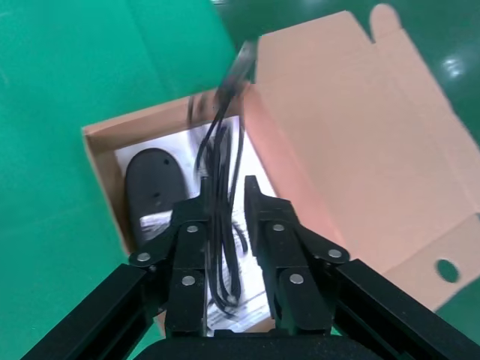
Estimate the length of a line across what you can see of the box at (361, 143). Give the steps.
Physical size ~ 33.5 cm
Edges: (288, 28), (456, 291)
Apparent size = sqrt((456 - 288)**2 + (291 - 28)**2) = 312 px
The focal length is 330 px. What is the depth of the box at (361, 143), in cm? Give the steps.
Depth = focal length * physical size / apparent size = 330 * 33.5 / 312 = 35.4 cm
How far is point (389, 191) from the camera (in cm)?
34.6
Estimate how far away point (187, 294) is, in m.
0.08
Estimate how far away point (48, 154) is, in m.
0.32
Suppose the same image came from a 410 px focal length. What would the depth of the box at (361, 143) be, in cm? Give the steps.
Depth = focal length * physical size / apparent size = 410 * 33.5 / 312 = 44.0 cm
